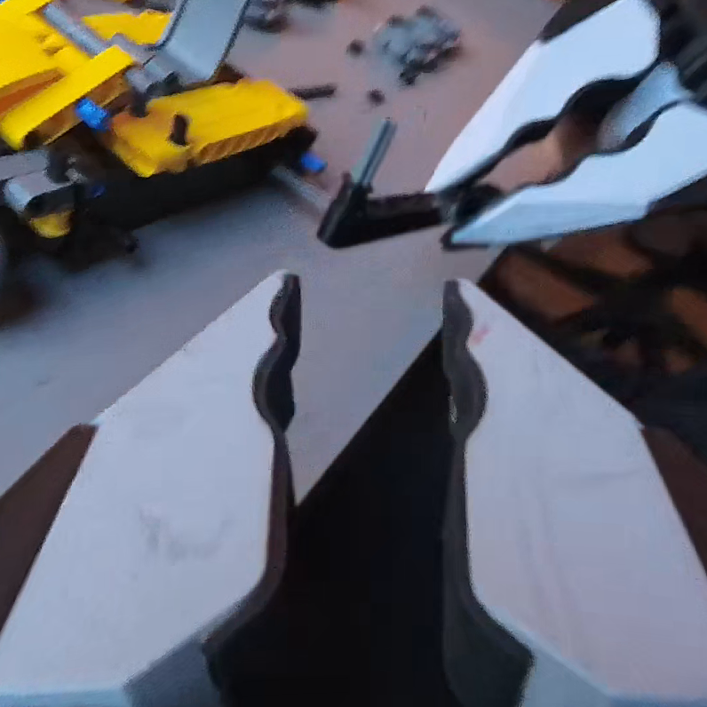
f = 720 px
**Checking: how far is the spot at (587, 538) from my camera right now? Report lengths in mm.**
78

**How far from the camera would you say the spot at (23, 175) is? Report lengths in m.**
0.174

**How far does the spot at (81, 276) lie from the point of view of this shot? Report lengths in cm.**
20.3

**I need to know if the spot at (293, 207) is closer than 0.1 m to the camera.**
No

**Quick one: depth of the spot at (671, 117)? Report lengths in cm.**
22.7

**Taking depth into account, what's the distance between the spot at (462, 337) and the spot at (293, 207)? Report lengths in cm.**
16.4

